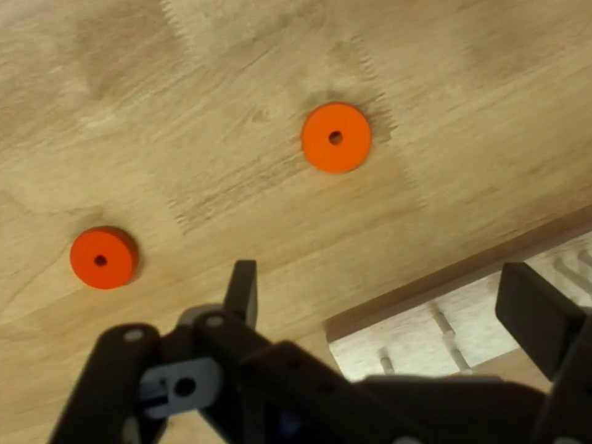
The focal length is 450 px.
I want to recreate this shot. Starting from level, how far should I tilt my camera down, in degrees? 74
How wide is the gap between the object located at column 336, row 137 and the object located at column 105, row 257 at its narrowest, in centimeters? 10.8
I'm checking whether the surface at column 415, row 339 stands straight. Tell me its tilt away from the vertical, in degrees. 89
